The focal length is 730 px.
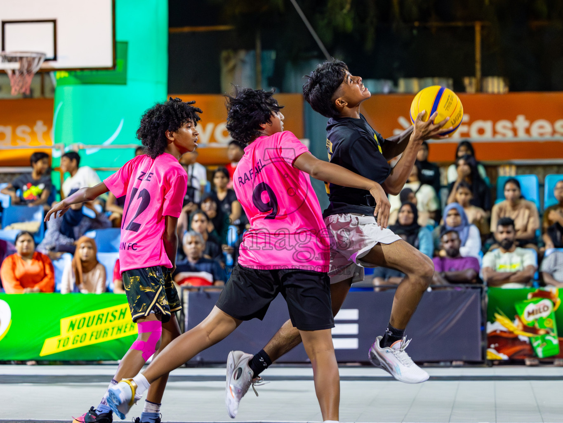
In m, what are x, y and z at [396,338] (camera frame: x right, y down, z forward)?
(0.76, 0.84, 4.81)

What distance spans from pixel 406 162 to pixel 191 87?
516 inches

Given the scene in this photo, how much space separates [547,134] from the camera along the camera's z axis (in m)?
15.3

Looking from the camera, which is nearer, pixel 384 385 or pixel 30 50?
pixel 384 385

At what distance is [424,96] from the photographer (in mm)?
4681

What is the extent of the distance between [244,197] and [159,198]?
2.23 feet

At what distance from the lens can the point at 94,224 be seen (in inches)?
486

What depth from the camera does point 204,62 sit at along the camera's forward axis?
1715cm

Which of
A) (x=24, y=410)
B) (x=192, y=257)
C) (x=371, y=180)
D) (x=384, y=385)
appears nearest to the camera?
(x=371, y=180)

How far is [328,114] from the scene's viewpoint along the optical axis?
4.90m

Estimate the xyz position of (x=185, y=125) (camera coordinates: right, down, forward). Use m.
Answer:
(-0.67, -0.60, 5.11)

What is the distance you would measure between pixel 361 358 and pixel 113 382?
5427mm

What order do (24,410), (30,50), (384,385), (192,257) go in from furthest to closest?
(30,50)
(192,257)
(384,385)
(24,410)

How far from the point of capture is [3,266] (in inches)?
429

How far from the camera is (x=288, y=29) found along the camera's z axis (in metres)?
16.8

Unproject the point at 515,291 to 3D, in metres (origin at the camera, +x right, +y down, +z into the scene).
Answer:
(3.11, 1.06, 9.65)

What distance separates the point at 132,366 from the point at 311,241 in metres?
1.48

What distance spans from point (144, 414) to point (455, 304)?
5633mm

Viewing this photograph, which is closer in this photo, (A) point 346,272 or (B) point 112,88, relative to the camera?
(A) point 346,272

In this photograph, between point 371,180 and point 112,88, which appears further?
point 112,88

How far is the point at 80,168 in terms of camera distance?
13138 mm

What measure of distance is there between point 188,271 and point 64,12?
660cm

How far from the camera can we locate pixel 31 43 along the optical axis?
14233mm
